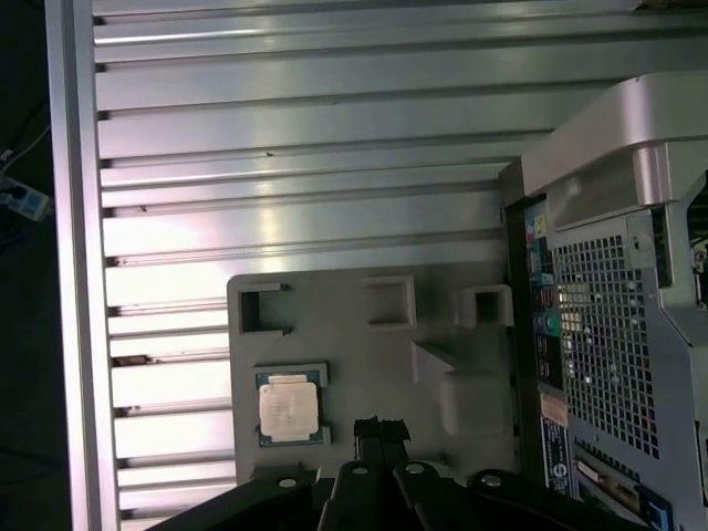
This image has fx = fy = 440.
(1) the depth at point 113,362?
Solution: 345 millimetres
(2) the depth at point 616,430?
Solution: 242 millimetres
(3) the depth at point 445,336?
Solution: 345 millimetres
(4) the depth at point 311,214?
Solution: 352 millimetres
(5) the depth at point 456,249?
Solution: 353 millimetres
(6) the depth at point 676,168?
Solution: 190 millimetres
